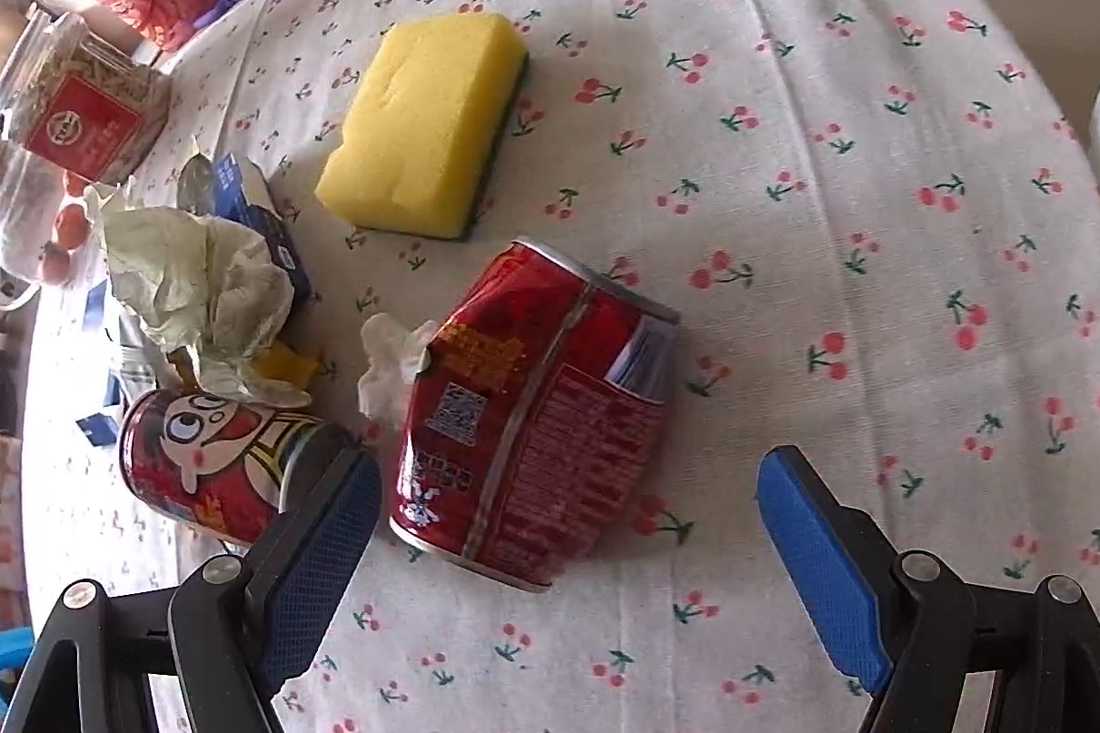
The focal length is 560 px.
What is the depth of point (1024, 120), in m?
0.144
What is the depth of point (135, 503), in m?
0.227
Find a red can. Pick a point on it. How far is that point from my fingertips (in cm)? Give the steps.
Where the fingertips would meet: pixel (576, 460), depth: about 12.9 cm
Red can: pixel (540, 398), depth: about 12.6 cm
Ahead = object depth - fingertip depth = 12.6 - 12.9 = -0.3 cm
Right of the fingertips: about -0.8 cm
Down from the fingertips: about -1.6 cm
Total distance = sqrt(ahead^2 + right^2 + down^2) = sqrt((-0.3)^2 + (-0.8)^2 + (-1.6)^2) = 1.8 cm
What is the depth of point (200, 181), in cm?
20.9
